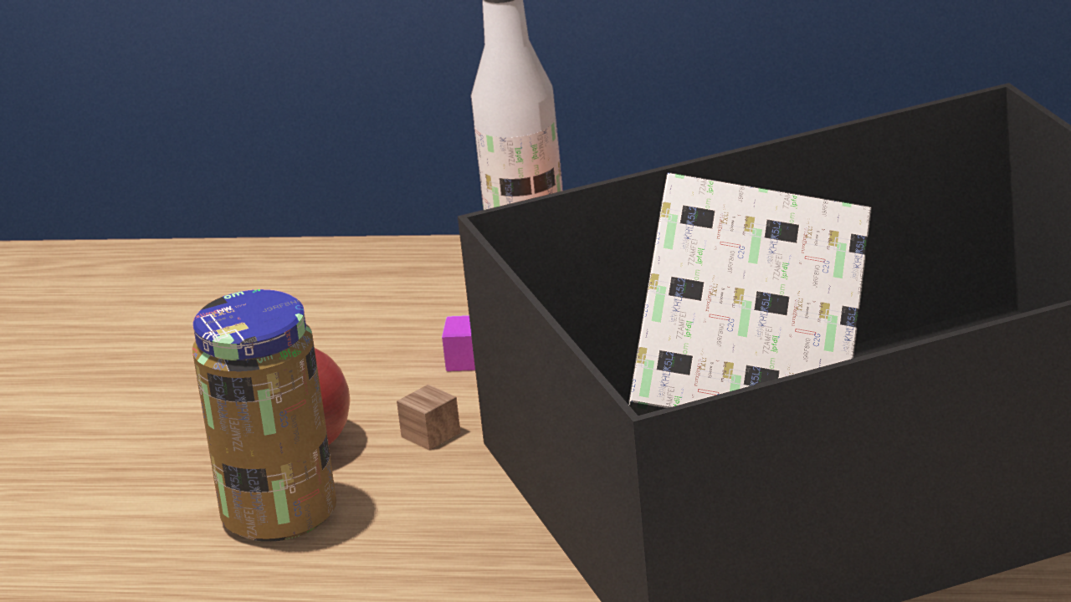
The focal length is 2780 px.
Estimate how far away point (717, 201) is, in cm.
171.5
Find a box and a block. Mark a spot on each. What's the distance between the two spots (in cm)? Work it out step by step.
Box: at (745, 290), depth ≈ 168.3 cm
Block: at (428, 416), depth ≈ 185.6 cm
Gap in the image plane ≈ 21.5 cm
Depth gap = 185.6 − 168.3 = 17.3 cm
Straight-line distance = √(gap in the image plane² + depth gap²) = √(21.5² + 17.3²) = 27.6 cm
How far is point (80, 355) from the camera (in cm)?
203.4
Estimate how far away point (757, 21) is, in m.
2.28
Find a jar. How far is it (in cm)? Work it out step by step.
Location: (263, 415)
Opposite edges: (243, 291), (285, 540)
Apparent size = √((285 − 243)² + (540 − 291)²) = 253 px
Physical size ≈ 16.1 cm
Depth = focal length × physical size / apparent size = 2780 × 16.1 / 253 = 176.9 cm
